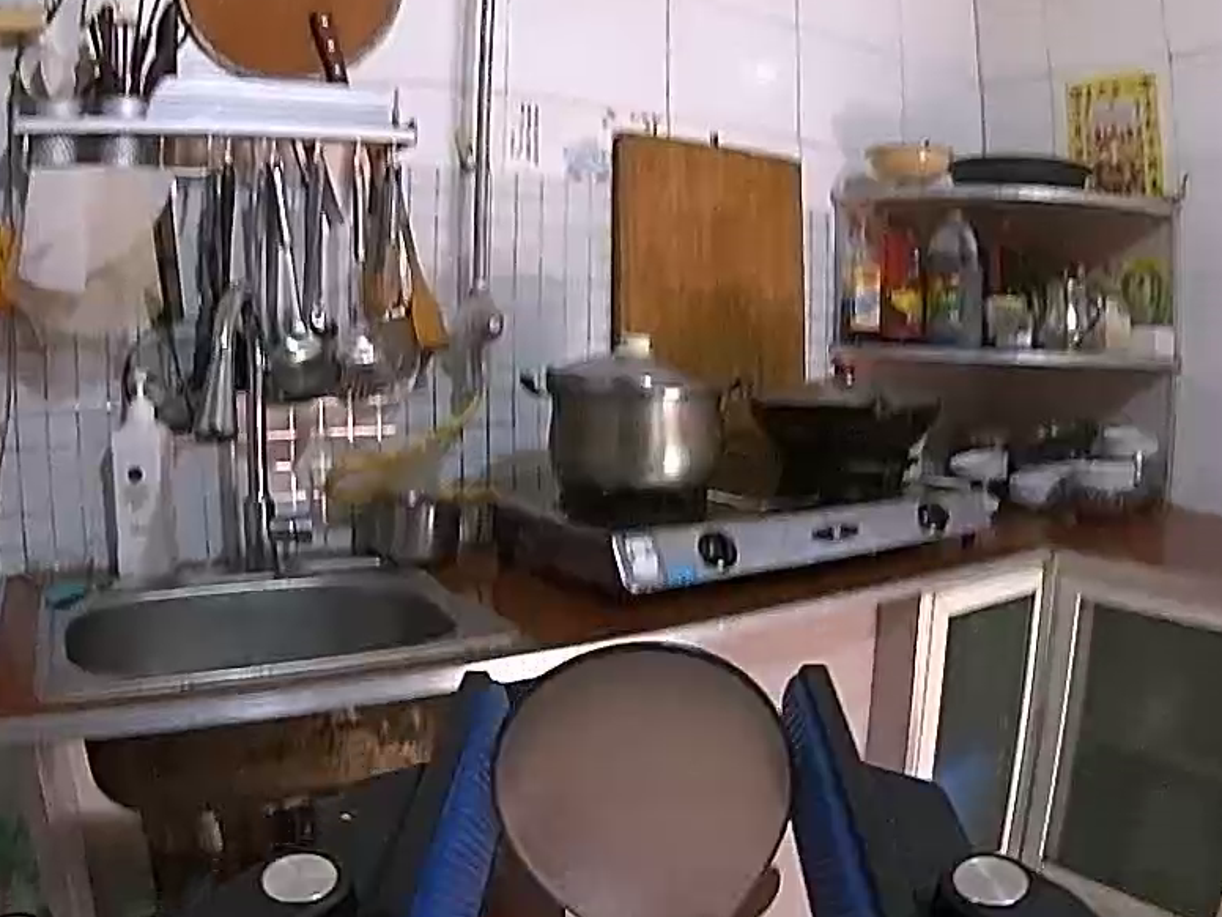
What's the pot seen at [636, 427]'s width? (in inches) Probably around 9.7in.
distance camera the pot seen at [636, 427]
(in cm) That's 127.7cm.
